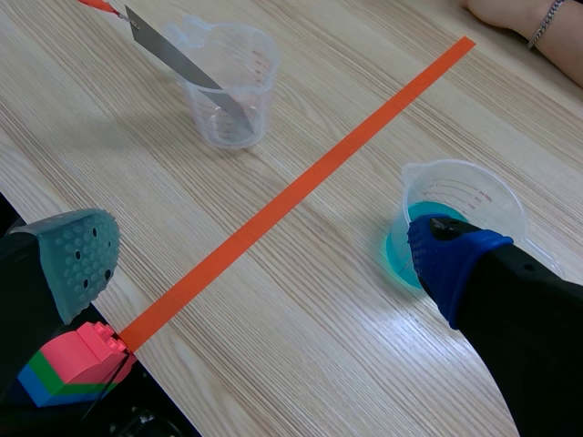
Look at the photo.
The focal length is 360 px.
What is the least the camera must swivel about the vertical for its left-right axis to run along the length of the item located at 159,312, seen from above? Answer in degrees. 46°
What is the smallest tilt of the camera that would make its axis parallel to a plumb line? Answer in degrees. 24°
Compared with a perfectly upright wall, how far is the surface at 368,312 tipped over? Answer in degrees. 90°
